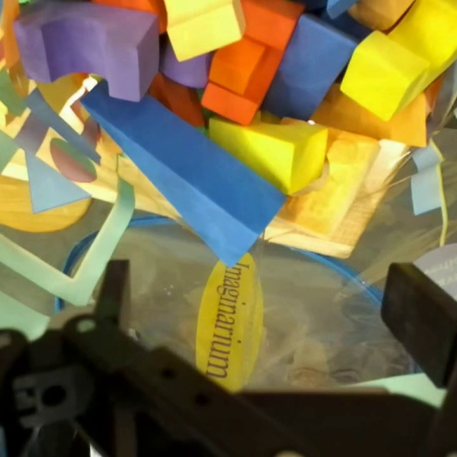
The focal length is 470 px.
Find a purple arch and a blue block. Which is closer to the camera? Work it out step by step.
Purple arch: at (90, 39), depth ≈ 26.5 cm
Blue block: at (183, 172), depth ≈ 29.8 cm
Compare the depths: 26.5 < 29.8
Answer: purple arch
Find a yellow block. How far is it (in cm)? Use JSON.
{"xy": [271, 149], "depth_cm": 29.6}
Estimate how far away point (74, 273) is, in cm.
28.3
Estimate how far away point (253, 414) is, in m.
0.077
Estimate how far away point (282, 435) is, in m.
0.072
